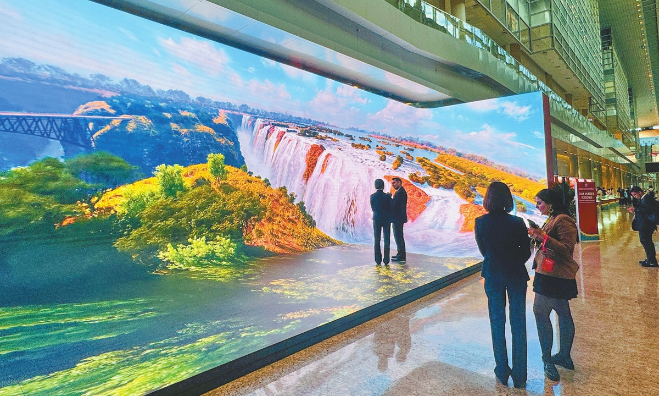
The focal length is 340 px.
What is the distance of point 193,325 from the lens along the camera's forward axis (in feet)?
10.2

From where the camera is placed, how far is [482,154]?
852 cm

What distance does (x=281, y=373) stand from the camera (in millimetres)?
2402

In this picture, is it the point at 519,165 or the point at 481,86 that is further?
the point at 481,86

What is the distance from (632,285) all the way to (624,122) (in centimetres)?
3536

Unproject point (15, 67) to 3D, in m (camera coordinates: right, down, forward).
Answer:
(-3.24, -1.35, 3.46)

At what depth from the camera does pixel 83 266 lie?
4000mm

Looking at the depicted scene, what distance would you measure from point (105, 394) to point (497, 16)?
42.3ft

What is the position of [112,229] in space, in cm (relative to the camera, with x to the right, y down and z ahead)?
(-279, 41, 433)

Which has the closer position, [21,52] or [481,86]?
[21,52]

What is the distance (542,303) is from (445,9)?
10461mm

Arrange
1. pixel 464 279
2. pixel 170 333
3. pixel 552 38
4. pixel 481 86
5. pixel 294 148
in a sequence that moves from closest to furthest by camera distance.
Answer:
pixel 170 333 → pixel 464 279 → pixel 294 148 → pixel 481 86 → pixel 552 38

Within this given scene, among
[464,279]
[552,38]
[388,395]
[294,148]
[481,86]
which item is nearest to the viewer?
[388,395]

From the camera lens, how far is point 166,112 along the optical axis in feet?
15.8

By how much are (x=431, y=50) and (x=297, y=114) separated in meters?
3.03

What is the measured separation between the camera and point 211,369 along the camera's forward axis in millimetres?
2264

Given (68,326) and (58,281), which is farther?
(58,281)

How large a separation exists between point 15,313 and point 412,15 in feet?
24.1

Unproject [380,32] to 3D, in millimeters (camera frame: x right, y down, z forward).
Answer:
(888, -2884, 5863)

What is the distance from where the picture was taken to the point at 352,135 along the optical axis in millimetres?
8344

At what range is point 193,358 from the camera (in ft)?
8.00

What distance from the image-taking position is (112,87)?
13.7 ft

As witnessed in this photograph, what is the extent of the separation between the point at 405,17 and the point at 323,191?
156 inches
